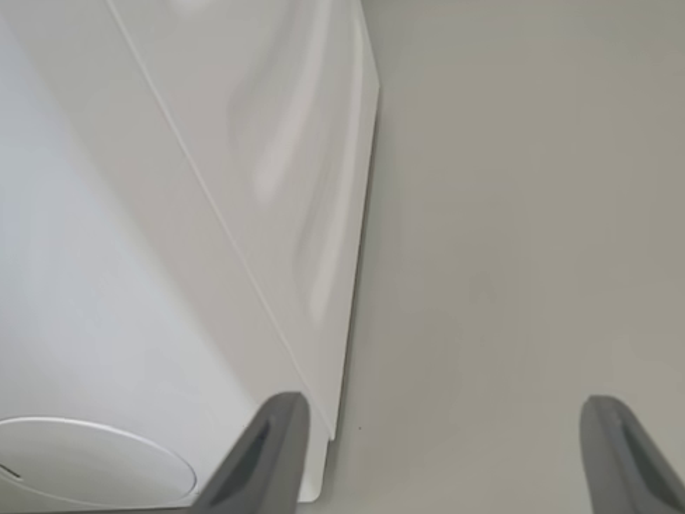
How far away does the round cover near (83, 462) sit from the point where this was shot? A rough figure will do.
~0.33 metres.
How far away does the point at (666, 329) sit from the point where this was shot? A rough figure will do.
~0.41 metres.
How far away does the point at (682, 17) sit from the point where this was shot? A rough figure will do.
~0.63 metres.
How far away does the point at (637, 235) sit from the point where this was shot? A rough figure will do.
~0.47 metres.
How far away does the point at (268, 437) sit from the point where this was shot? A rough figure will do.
~0.09 metres.
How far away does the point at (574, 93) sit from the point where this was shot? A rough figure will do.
~0.59 metres.
